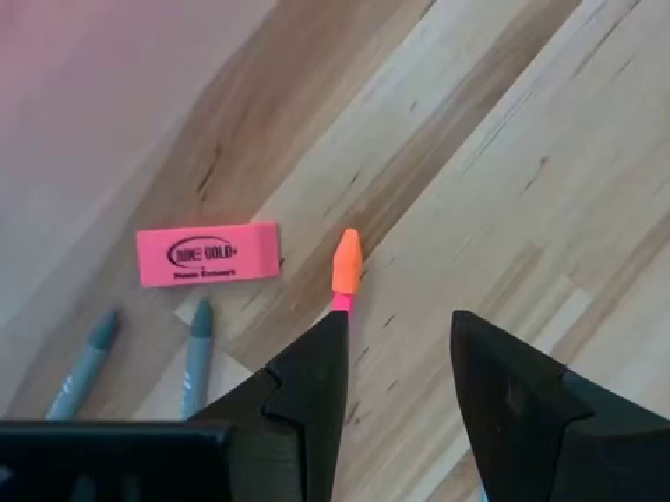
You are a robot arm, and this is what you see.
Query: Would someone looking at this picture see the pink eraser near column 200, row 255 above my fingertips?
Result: yes
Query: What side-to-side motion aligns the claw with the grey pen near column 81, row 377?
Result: 117 millimeters left
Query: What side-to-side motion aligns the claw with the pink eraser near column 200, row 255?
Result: 72 millimeters left
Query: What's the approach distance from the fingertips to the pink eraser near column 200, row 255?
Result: ~60 millimeters
